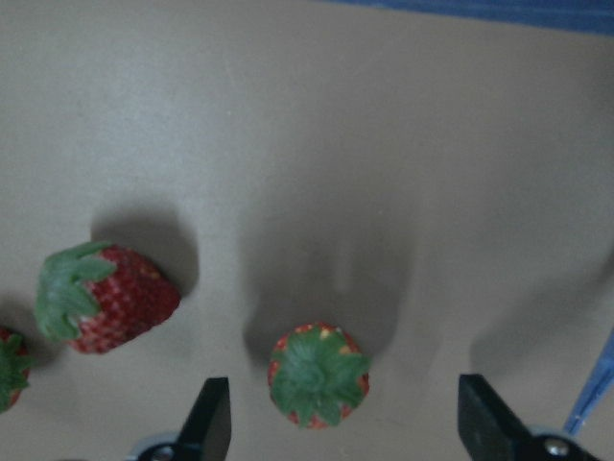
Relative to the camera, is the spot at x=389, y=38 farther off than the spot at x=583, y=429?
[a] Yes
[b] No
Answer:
b
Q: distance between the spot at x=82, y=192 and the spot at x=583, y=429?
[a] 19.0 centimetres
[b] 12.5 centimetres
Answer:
a
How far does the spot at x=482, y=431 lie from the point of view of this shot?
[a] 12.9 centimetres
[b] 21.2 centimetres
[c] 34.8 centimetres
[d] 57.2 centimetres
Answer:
a
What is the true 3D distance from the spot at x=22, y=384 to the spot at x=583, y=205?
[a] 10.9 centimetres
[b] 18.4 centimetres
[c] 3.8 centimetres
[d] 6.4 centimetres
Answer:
b
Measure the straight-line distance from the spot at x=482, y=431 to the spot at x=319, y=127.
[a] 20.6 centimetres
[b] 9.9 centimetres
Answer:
b
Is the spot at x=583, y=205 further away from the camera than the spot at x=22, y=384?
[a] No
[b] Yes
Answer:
a
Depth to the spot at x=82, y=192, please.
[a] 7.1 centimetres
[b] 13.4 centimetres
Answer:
b
